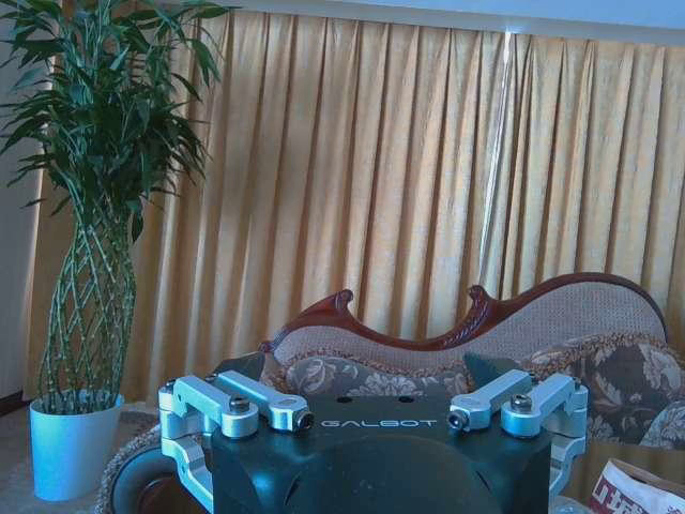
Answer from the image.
<question>is the spot at (x=398, y=90) behind the spot at (x=136, y=484) depth-wise
(Y/N)</question>
<answer>Y.</answer>
